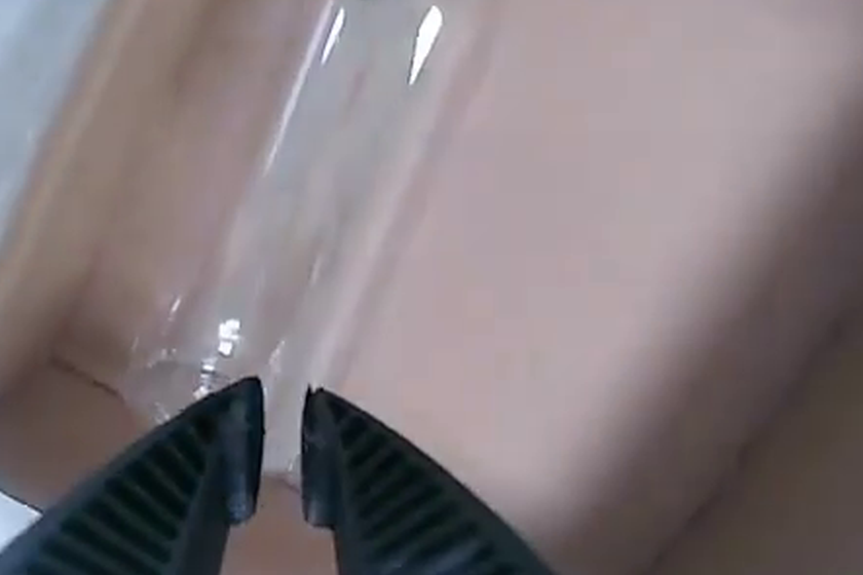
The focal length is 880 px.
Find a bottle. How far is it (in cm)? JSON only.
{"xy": [371, 16], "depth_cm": 17.5}
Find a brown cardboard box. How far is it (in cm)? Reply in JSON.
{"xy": [634, 326], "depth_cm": 18.7}
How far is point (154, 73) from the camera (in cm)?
16.7
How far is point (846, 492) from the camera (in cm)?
17.0
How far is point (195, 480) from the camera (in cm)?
11.4
